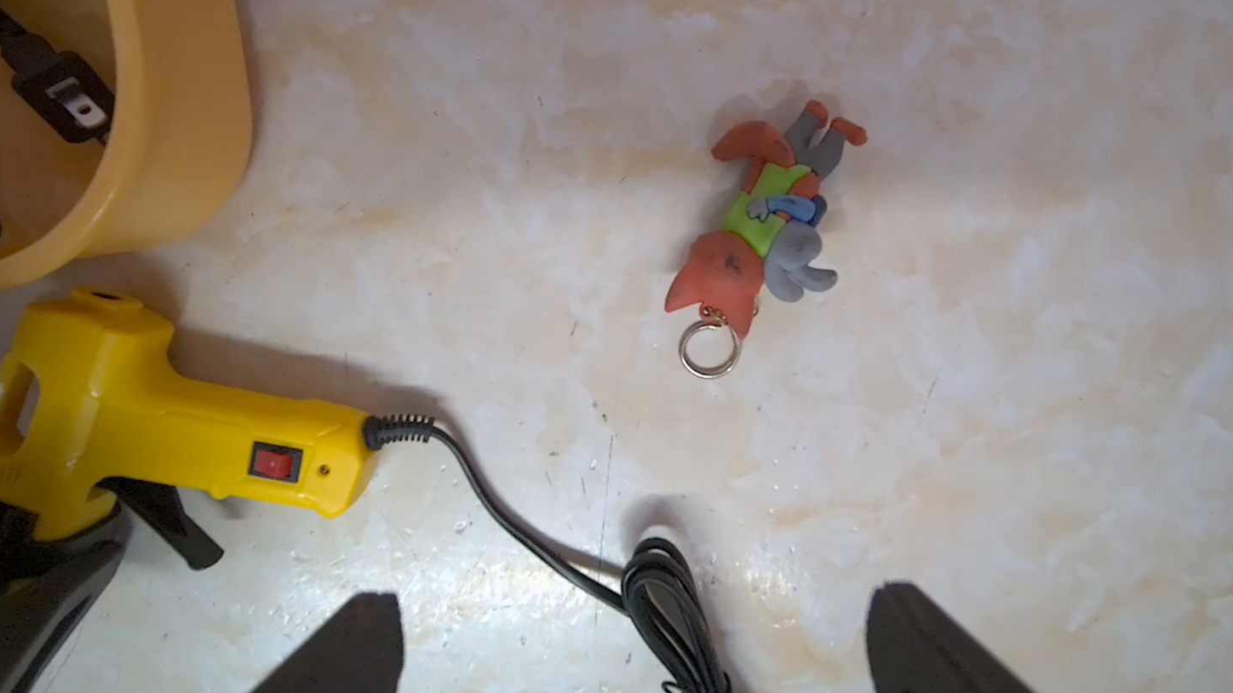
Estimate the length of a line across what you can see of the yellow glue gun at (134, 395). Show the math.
Physical span ≈ 7.7 cm
Edges: (114, 295), (162, 534)
Span in the image = √((162 − 114)² + (534 − 295)²) = 244 px
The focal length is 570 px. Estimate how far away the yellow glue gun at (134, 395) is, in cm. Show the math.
Distance = focal length × physical span / span in the image = 570 × 7.7 / 244 = 18.0 cm
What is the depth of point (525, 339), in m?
0.210
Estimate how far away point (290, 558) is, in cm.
21.6
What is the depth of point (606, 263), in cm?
20.8
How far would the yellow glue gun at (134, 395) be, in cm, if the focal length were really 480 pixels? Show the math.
Distance = focal length × physical span / span in the image = 480 × 7.7 / 244 = 15.1 cm
